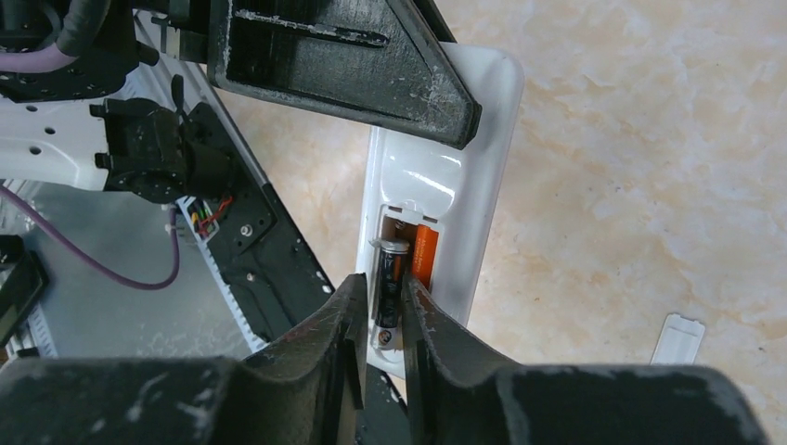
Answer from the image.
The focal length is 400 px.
Q: how far sideways is the orange-red battery from the tool tip
Use millimetres.
A: right by 15 millimetres
